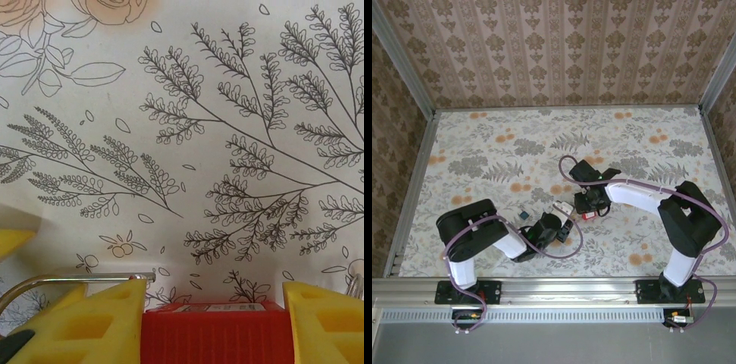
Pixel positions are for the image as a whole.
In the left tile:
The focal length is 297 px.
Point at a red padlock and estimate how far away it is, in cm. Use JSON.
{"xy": [217, 337], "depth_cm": 8.3}
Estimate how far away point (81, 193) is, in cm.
11.7
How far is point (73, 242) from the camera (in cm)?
12.2
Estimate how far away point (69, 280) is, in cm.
12.4
